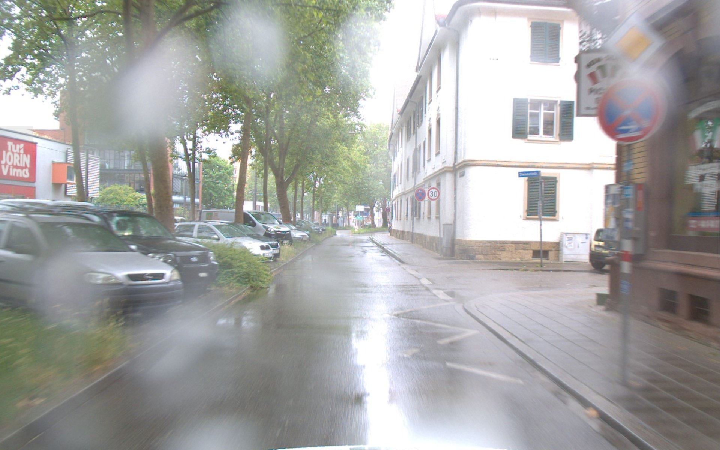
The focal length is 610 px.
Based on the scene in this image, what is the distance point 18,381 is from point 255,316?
5.26 metres

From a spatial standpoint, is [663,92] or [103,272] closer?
[663,92]

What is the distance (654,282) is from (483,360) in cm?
1581

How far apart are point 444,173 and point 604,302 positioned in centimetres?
1737

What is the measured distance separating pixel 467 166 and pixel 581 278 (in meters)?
18.8

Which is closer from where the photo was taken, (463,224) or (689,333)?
(689,333)

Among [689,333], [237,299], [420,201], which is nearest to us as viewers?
[689,333]

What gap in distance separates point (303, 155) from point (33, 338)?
128ft

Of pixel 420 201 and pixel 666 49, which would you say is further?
pixel 420 201

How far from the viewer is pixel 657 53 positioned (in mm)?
5645

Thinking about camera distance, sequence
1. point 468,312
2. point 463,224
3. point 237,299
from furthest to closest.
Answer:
point 463,224, point 237,299, point 468,312

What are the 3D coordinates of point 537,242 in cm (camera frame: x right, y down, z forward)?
(691, 79, 2442)

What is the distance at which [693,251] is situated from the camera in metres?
8.28

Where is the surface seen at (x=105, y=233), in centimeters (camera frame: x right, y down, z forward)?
(-350, 15, 813)

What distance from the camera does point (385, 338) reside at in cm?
803

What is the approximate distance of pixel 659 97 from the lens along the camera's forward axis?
18.2ft

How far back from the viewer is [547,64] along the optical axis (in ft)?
19.4

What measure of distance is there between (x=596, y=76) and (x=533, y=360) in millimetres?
3010

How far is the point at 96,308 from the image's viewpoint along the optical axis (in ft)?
25.7

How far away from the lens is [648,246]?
8981 mm

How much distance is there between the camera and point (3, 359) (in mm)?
4954

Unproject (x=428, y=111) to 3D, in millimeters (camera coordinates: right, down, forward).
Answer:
(3414, -5706, 33162)

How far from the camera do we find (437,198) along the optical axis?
27.3m
